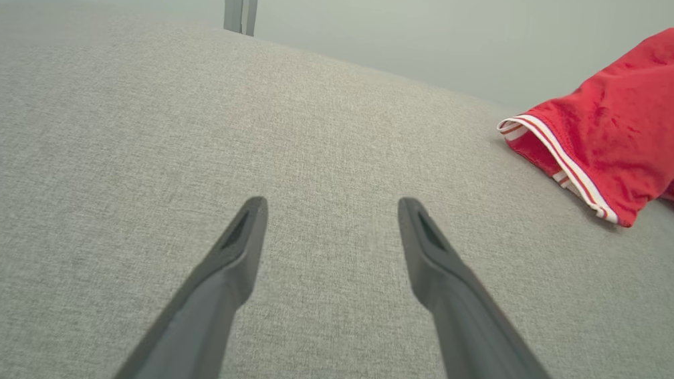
Input: closer one? the spot at (247, 10) / the held garment at (629, 121)
Use a full sentence.
Output: Out of the spot at (247, 10) and the held garment at (629, 121), closest to the camera is the held garment at (629, 121).
Input: closer one? the spot at (220, 99) / the spot at (301, 194)
Use a full sentence.
Output: Out of the spot at (220, 99) and the spot at (301, 194), closest to the camera is the spot at (301, 194).
Input: closer one? the spot at (247, 355) / the spot at (79, 15)
Use a full sentence.
Output: Out of the spot at (247, 355) and the spot at (79, 15), closest to the camera is the spot at (247, 355).
Input: closer one? the spot at (66, 252) / the spot at (360, 174)
Use a full sentence.
Output: Out of the spot at (66, 252) and the spot at (360, 174), closest to the camera is the spot at (66, 252).
Input: what's the real distance the spot at (220, 99) to the held garment at (629, 121)
Use a full sentence.
Output: distance from the spot at (220, 99) to the held garment at (629, 121) is roughly 36.3 cm
Input: how far the spot at (247, 355) from the spot at (79, 15)
Use a full sentence.
Output: A straight line from the spot at (247, 355) to the spot at (79, 15) would be 38.3 cm long.
Input: Roughly how far is the spot at (66, 252) from the spot at (247, 10) in the actual scene? Use a full sentence.
Output: Going straight from the spot at (66, 252) to the spot at (247, 10) covers 63.1 cm.
